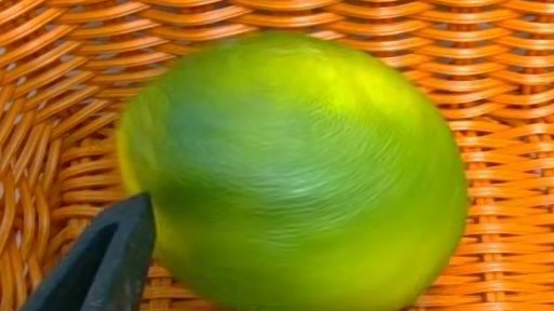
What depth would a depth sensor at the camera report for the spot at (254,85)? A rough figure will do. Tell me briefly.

Depth: 148 millimetres.

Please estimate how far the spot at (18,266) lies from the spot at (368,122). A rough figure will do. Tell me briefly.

Best guess: 106 millimetres.

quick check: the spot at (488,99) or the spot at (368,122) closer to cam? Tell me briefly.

The spot at (368,122), I think.

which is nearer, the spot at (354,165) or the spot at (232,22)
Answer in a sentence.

The spot at (354,165) is closest.

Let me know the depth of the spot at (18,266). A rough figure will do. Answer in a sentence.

The camera is 191 millimetres from the spot at (18,266).

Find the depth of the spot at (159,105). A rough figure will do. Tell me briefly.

Approximately 148 millimetres.

